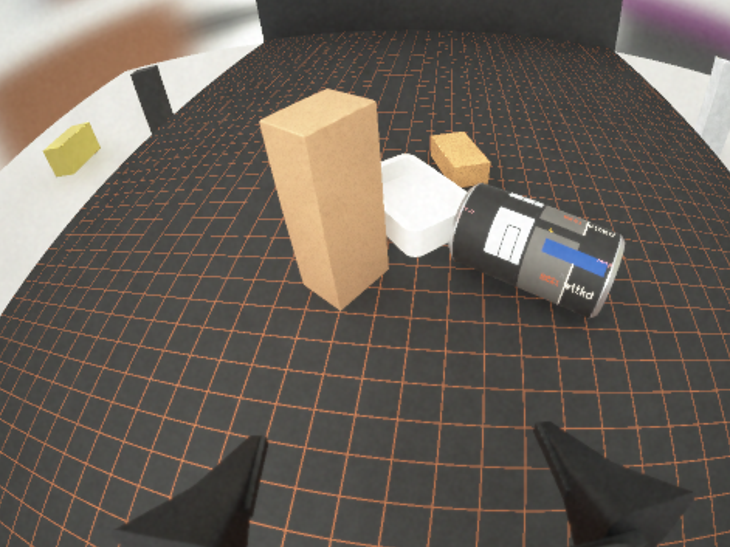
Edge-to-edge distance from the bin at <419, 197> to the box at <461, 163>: 2.0 centimetres
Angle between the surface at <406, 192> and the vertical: 90 deg
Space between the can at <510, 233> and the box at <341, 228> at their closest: 4.7 centimetres
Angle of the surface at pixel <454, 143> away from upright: 90 deg
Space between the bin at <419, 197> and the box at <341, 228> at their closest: 2.2 centimetres
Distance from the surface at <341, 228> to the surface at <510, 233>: 11.5 centimetres
